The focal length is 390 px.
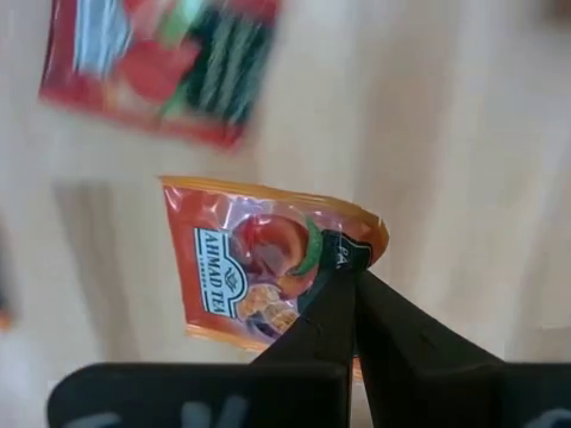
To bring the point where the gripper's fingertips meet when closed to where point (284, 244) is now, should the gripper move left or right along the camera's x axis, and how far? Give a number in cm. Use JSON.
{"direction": "left", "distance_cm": 1.9}

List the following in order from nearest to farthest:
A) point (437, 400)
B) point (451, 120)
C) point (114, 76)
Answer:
point (437, 400), point (114, 76), point (451, 120)

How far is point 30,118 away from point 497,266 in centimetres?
24.6

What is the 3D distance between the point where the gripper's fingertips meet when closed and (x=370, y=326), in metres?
0.027

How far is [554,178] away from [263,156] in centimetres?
15.7

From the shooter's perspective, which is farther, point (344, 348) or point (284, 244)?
point (284, 244)

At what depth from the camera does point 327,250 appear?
0.345 feet

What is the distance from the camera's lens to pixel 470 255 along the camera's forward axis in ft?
0.704

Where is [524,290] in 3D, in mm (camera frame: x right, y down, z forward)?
(150, 48, 229)

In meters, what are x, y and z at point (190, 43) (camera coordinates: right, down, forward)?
(-0.036, -0.066, 0.153)

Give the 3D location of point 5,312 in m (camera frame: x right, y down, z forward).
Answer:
(-0.139, 0.049, 0.202)

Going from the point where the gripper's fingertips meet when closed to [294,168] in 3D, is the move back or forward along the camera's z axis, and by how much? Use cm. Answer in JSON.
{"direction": "forward", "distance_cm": 7.5}

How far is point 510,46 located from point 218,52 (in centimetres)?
12.9

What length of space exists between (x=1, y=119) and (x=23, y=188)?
0.030 metres

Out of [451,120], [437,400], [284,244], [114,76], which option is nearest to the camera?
[437,400]

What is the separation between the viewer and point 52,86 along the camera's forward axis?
0.157 m

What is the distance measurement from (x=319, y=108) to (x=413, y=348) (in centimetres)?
13.0

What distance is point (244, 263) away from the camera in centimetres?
11.4

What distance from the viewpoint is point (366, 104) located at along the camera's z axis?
173mm

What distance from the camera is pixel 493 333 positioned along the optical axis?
0.243 m

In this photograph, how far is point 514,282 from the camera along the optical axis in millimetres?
226

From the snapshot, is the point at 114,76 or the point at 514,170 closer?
the point at 114,76

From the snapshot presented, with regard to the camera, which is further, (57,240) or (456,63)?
(57,240)

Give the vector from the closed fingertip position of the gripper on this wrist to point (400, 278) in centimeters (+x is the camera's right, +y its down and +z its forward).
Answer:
(4.7, 1.8, 11.1)

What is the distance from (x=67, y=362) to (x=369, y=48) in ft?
0.740

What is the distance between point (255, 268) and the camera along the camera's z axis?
113 millimetres

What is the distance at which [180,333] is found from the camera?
0.219 meters
